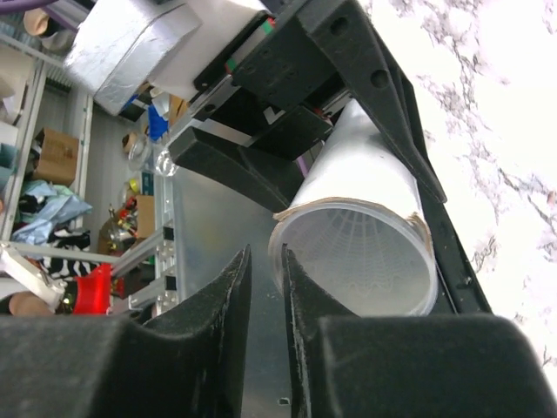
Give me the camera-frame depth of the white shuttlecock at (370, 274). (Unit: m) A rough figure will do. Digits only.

0.16

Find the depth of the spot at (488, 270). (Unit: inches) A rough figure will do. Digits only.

14

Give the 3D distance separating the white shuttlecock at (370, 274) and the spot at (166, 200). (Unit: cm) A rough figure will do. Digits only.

75

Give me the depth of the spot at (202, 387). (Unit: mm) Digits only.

66

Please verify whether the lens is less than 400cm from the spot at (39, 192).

yes

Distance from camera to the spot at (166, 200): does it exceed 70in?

no

